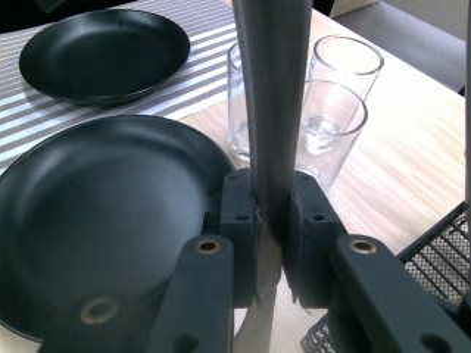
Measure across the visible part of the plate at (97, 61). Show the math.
True size ~ 20.8 cm
Opposite edges: (19, 64), (189, 50)
Size in the image = sqrt((189 - 19)**2 + (64 - 50)**2) = 171 px
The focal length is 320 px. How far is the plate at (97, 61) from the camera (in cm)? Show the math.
Depth = focal length * true size / size in the image = 320 * 20.8 / 171 = 38.9 cm
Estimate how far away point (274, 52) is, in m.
0.063
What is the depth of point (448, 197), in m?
0.326
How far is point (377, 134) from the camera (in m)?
0.377
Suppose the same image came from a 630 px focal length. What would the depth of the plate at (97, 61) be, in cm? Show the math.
Depth = focal length * true size / size in the image = 630 * 20.8 / 171 = 76.6 cm
